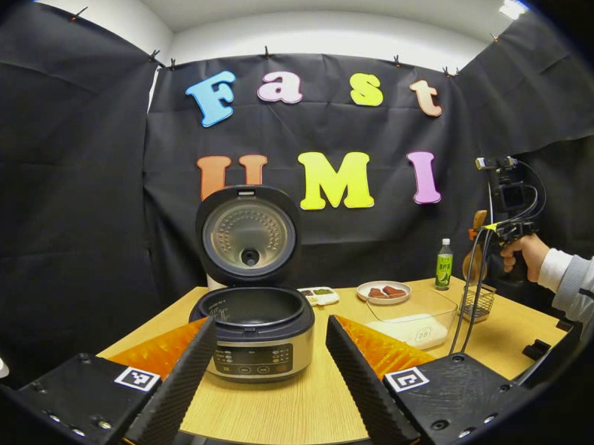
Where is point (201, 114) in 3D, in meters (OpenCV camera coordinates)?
(-0.458, -0.603, 0.999)

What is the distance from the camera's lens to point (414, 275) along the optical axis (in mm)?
1058

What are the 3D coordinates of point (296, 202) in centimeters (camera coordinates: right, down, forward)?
(-0.1, -10.1, 104.8)

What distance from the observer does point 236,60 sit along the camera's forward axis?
97.9 centimetres

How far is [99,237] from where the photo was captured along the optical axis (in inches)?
28.05

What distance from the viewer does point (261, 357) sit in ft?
1.038

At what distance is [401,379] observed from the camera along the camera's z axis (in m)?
0.066

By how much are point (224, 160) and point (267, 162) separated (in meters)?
0.196

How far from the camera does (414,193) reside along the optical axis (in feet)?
3.358

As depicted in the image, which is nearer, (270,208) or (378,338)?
(378,338)

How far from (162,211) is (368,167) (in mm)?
967

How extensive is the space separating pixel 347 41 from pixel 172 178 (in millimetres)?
1316

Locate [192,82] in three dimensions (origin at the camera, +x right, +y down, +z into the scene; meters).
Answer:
(-0.535, -0.837, 0.973)

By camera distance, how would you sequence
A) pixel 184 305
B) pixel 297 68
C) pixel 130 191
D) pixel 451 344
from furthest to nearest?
1. pixel 297 68
2. pixel 130 191
3. pixel 184 305
4. pixel 451 344

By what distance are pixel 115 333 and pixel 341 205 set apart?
1205 millimetres

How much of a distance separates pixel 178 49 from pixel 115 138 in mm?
848

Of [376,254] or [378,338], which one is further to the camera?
[376,254]

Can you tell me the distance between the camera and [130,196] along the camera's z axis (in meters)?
0.869

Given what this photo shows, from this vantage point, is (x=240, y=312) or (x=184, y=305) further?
(x=184, y=305)

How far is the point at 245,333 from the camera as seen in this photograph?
1.076 feet

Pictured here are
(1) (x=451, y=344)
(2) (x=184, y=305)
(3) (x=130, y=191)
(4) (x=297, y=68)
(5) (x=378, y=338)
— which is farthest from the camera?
(4) (x=297, y=68)

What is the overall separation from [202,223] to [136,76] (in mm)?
1050

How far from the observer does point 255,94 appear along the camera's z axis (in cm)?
100.9
